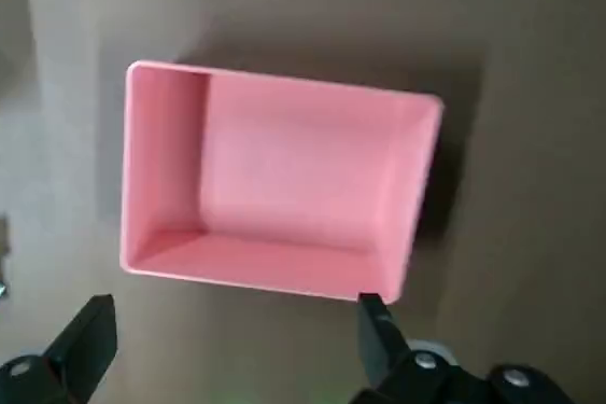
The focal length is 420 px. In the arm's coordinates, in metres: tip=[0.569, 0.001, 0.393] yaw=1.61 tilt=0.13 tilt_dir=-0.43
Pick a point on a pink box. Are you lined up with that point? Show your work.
Pink box: at (267, 182)
Where the gripper would land: (275, 124)
Error right in the picture ≈ -0.010 m
Error up in the picture ≈ -0.078 m
Picture right, in the arm's axes = (cos(yaw), sin(yaw)) = (cos(1.61), sin(1.61)) = (-0.039, 0.999)
Picture up, in the arm's axes = (-sin(yaw), cos(yaw)) = (-0.999, -0.039)
Move = error right × picture right + error up × picture up = -0.010 × (-0.039, 0.999) + (-0.078) × (-0.999, -0.039) = (0.078, -0.007) m
Target = tip + move = (0.569, 0.001) + (0.078, -0.007) = (0.647, -0.006) m
Distance to move = √(0.078² + (-0.007)²) = 0.078 m
Lined up (within 0.02 m)? 0.078 ≥ 0.02, so no
